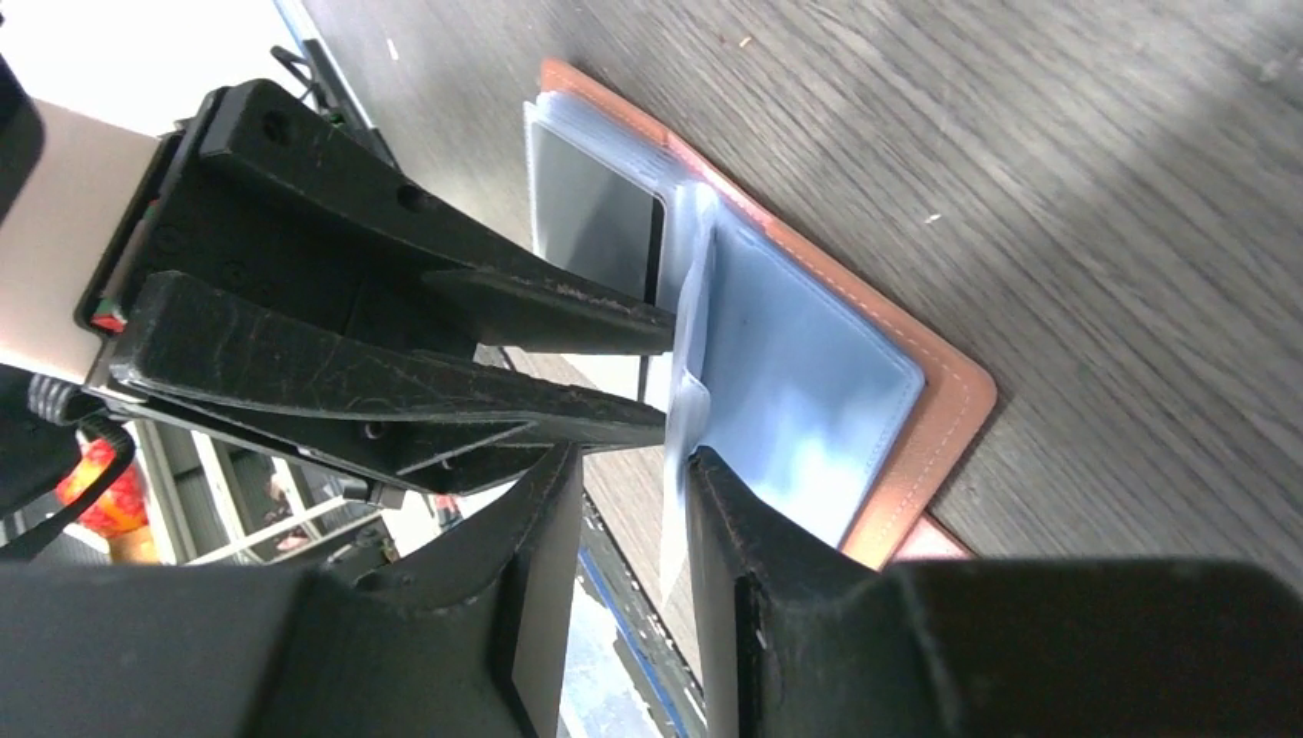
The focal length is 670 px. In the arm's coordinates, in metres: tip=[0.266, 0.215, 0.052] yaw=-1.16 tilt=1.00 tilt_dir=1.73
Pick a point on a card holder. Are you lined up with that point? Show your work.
Card holder: pixel (779, 354)
Where the gripper would land, going straight down: (755, 398)
Gap right in the picture: about 0.005 m
Gap up in the picture: about 0.016 m
Picture right, in the arm's axes = (cos(yaw), sin(yaw)) = (cos(-1.16), sin(-1.16)) = (0.399, -0.917)
Picture up, in the arm's axes = (-sin(yaw), cos(yaw)) = (0.917, 0.399)
Move = gap right * picture right + gap up * picture up = 0.005 * (0.399, -0.917) + 0.016 * (0.917, 0.399) = (0.017, 0.002) m
Target = tip + move = (0.266, 0.215) + (0.017, 0.002) = (0.283, 0.217) m
Distance to move = sqrt(0.017^2 + 0.002^2) = 0.017 m
Lined up (within 0.02 m)? 0.017 < 0.02, so yes
